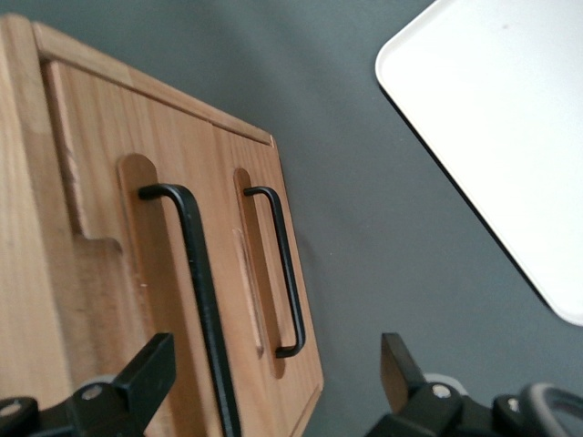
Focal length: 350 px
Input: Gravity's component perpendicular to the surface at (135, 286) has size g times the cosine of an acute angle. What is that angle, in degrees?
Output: 69 degrees
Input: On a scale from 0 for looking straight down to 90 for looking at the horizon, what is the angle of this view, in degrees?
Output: 20 degrees
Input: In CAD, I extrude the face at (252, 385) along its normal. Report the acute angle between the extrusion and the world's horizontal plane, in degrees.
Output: 4 degrees
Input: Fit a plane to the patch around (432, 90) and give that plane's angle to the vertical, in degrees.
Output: 89 degrees
